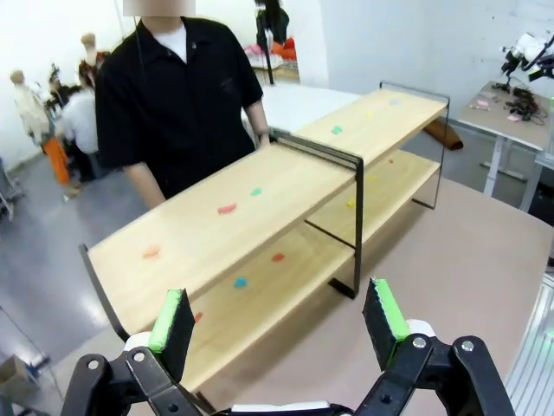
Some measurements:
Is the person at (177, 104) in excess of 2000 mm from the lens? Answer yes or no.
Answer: no
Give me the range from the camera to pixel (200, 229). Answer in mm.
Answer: Looks like 424 mm.
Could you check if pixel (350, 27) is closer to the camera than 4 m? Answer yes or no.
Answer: yes
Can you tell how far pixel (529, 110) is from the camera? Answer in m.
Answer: Close to 1.581 m.
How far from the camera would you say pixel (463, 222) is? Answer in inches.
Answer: About 31.9 in.
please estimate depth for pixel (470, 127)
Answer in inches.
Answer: Maybe 111.9 in.
